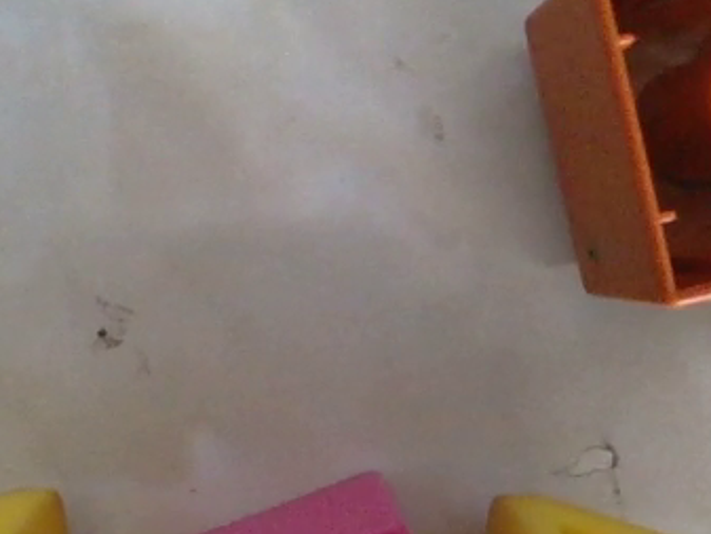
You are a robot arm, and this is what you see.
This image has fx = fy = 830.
From the viewpoint of this photo, the spot at (287, 469) is 9.5 centimetres away.
Measured from the camera, the spot at (176, 237) is 9.4 centimetres away.
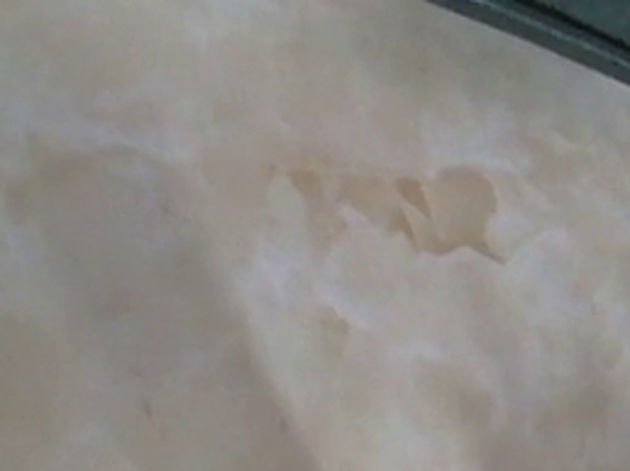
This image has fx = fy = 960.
From the viewpoint of this photo, the spot at (289, 120) is 24.5 centimetres away.
Measured from the camera, the spot at (399, 59) is 27.3 centimetres away.
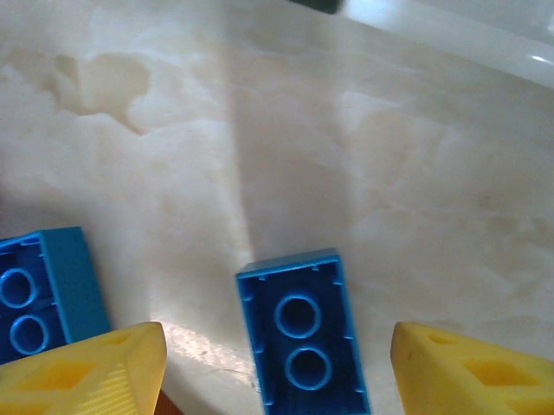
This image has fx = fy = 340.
From the viewpoint of this photo, the spot at (248, 105) is 12.3 centimetres away.
Measured from the camera, the spot at (248, 262) is 12.4 centimetres away.
